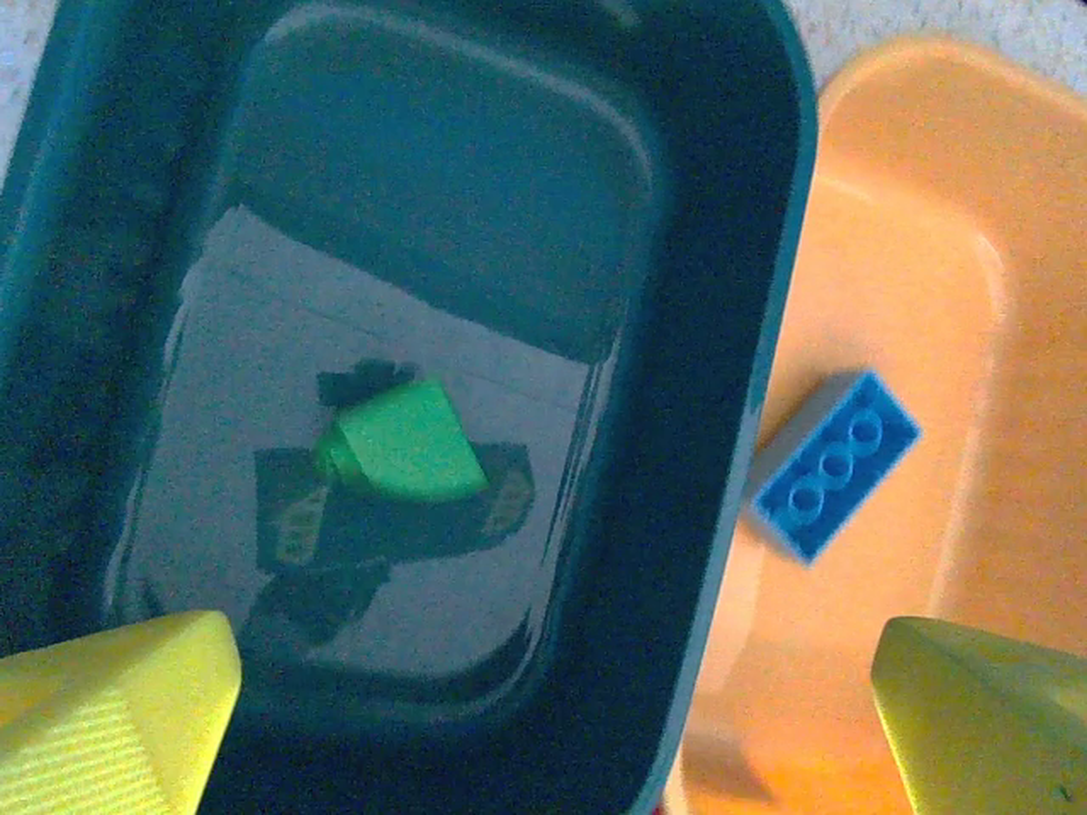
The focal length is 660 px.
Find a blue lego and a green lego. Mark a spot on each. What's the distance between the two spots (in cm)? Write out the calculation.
Blue lego: pixel (836, 462), depth ~ 22.4 cm
Green lego: pixel (399, 445), depth ~ 17.4 cm
Gap across the image ~ 13.8 cm
Depth gap = 22.4 - 17.4 = 5.0 cm
Total distance = sqrt(gap across the image**2 + depth gap**2) = sqrt(13.8**2 + 5.0**2) = 14.7 cm
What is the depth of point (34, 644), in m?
0.161
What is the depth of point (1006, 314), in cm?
26.6
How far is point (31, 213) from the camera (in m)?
0.125
